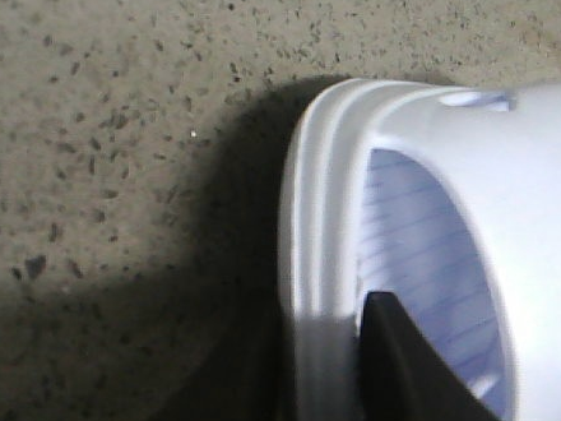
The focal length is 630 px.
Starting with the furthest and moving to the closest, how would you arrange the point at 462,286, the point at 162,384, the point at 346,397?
the point at 462,286
the point at 162,384
the point at 346,397

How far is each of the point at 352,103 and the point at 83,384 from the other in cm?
7.5

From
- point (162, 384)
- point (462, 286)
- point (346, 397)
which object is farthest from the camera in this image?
point (462, 286)

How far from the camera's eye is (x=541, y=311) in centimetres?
12.8

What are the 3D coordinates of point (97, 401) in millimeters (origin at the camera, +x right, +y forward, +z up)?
(-32, 118, -33)

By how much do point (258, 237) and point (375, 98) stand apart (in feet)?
0.14

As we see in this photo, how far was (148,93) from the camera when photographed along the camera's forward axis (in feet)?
0.43

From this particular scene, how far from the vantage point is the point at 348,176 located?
117mm

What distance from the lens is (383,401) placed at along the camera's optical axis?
8.9 centimetres

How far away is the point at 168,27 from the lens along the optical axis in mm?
135

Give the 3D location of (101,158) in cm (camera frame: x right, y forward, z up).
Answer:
(-3.4, 12.2, 1.0)

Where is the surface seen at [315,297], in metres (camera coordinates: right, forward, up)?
(0.006, 0.107, -0.015)

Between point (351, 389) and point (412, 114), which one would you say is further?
point (412, 114)

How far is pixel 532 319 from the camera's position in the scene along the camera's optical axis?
12.6cm

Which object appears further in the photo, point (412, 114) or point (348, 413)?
point (412, 114)

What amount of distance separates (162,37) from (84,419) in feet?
0.25

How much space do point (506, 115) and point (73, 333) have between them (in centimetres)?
10.4

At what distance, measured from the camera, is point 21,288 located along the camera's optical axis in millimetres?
110

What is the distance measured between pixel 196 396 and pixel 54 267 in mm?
46

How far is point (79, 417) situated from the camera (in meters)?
0.12

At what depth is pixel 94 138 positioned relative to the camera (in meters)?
0.12

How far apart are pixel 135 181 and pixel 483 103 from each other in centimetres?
8.5

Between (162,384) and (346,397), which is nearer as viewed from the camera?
(346,397)
